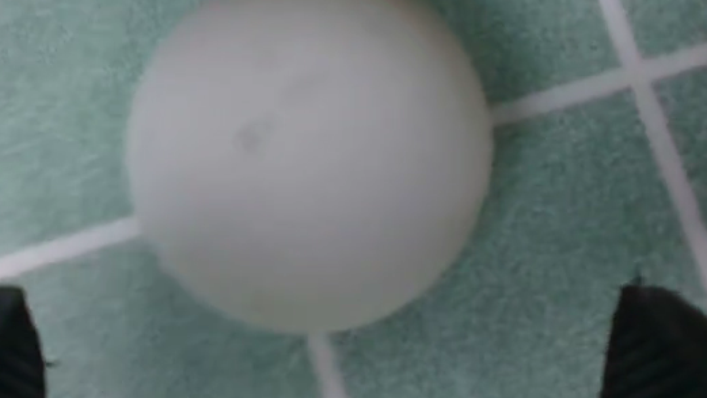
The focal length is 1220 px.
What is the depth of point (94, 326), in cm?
15.0
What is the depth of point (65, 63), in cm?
15.9
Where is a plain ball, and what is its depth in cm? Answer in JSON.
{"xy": [311, 131], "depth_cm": 11.9}
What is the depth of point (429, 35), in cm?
12.8
